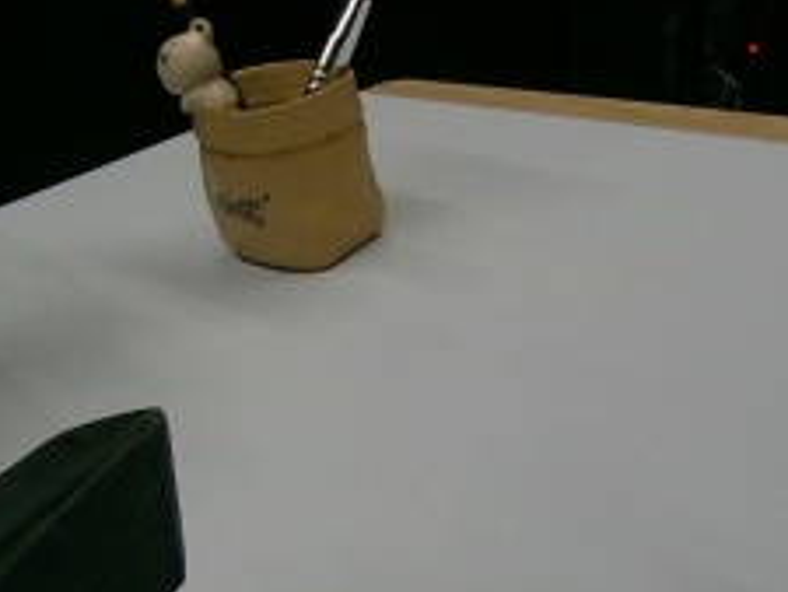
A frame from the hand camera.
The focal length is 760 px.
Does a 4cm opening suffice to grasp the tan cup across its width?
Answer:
No
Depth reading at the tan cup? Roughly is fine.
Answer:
Roughly 34cm
